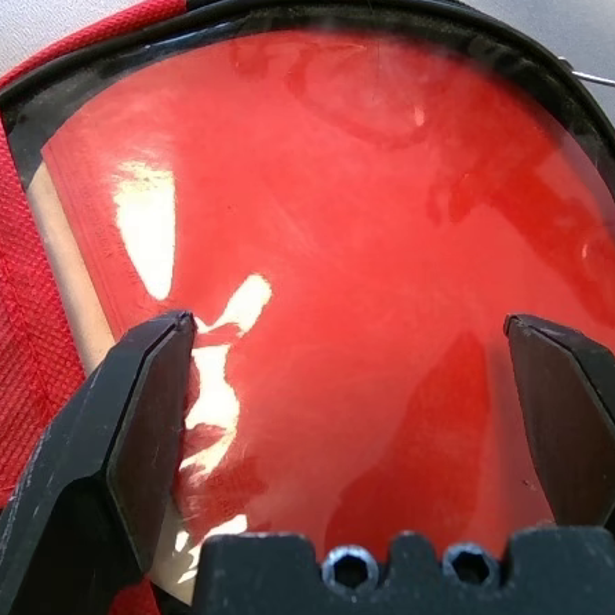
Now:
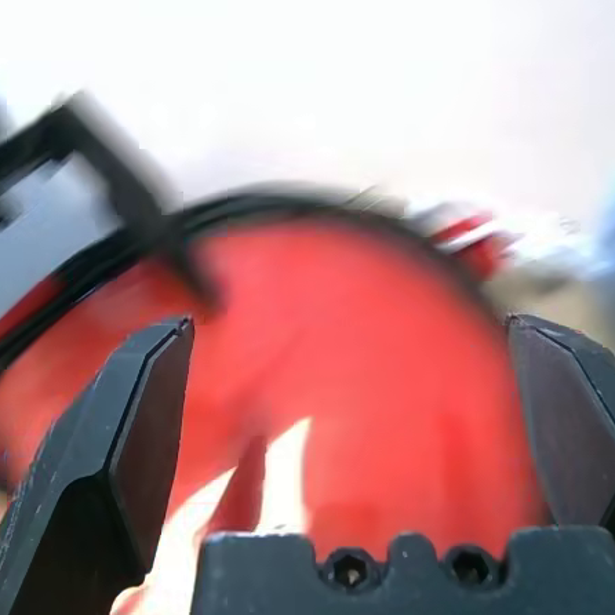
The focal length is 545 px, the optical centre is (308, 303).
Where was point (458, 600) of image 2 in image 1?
on the gripper
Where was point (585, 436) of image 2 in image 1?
on the gripper
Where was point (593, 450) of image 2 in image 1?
on the gripper
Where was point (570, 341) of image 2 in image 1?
on the gripper
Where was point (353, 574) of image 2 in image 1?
on the gripper
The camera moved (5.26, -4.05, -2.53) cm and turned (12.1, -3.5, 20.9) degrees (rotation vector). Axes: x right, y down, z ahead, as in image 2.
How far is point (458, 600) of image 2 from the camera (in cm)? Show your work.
Same point in image 1: it moves with the camera, so can't triangulate
Estimated depth ≈ 5.5 cm
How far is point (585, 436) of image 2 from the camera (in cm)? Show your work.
Same point in image 1: it moves with the camera, so can't triangulate
Estimated depth ≈ 8.9 cm
